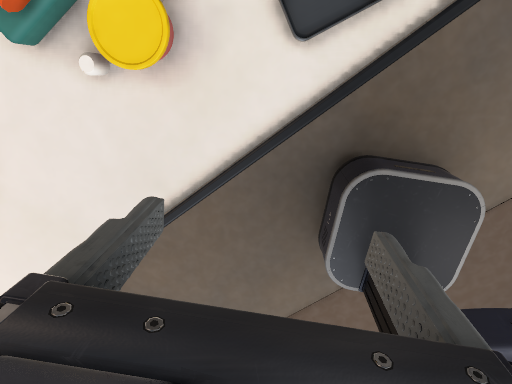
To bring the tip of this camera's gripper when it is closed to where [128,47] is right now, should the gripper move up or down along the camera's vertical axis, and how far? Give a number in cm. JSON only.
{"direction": "up", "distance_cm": 19.1}

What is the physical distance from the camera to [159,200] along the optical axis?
0.156m

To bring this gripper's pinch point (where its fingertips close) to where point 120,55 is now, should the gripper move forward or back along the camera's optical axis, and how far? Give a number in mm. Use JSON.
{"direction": "forward", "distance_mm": 197}

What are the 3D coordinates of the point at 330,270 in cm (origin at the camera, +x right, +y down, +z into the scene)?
(27.3, 28.7, 110.4)

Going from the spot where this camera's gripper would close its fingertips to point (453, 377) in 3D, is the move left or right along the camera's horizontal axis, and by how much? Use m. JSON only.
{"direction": "right", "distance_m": 0.037}

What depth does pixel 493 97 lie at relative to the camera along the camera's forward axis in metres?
1.094

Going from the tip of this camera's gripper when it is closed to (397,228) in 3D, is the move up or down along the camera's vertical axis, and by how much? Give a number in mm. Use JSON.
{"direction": "down", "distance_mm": 103}

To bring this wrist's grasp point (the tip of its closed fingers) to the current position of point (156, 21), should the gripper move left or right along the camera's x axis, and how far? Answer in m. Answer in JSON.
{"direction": "left", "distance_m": 0.119}

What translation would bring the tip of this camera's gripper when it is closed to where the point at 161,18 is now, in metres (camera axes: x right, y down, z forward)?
(-0.112, -0.217, 0.179)

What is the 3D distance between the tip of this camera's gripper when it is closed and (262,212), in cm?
115.4

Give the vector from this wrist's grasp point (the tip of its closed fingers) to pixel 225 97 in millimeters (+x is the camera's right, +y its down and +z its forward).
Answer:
(-48, -153, 258)

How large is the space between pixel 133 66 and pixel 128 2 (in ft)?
0.218

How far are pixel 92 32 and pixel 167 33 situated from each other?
8.8 cm

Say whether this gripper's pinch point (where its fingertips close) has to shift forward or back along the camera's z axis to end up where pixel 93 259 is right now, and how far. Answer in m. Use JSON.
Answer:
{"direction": "back", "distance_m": 0.059}

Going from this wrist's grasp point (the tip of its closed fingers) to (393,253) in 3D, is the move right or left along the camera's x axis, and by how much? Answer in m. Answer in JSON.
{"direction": "right", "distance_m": 0.057}

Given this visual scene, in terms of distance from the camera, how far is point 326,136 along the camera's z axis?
1.181 m

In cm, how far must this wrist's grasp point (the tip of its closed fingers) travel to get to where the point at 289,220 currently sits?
117.1

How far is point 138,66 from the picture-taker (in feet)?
1.183

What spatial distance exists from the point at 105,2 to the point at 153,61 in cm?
7.8

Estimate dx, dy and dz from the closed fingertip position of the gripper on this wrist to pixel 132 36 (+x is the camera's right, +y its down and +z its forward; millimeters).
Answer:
(-149, -202, 189)
